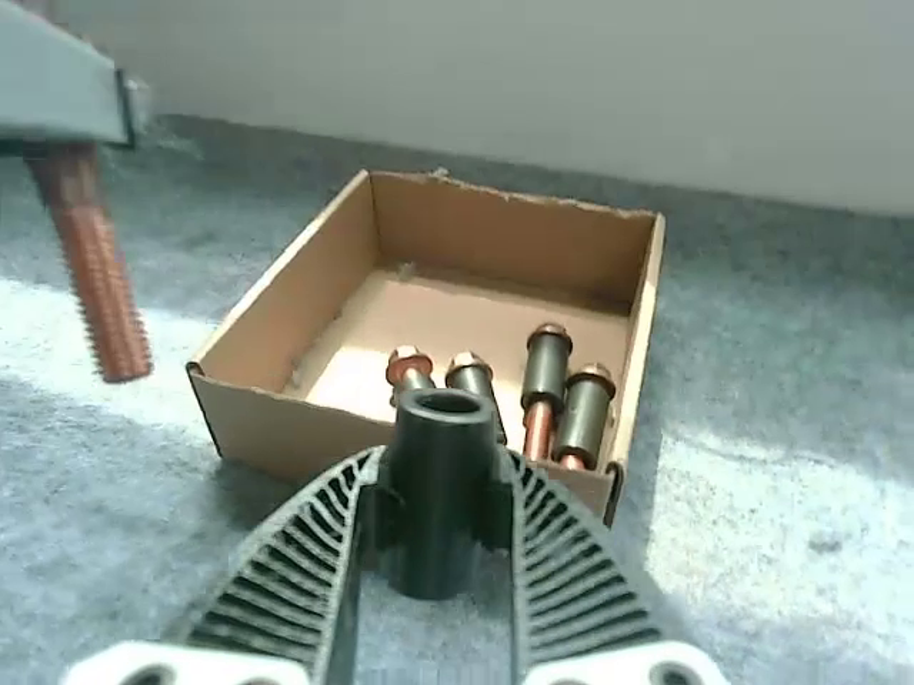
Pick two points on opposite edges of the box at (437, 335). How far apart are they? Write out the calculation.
Actual size ≈ 15.7 cm
Opposite edges: (232, 308), (644, 364)
Size in the image = √((644 - 232)² + (364 - 308)²) = 416 px
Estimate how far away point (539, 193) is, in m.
0.42
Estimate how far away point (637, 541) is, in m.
0.23
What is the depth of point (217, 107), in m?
0.50
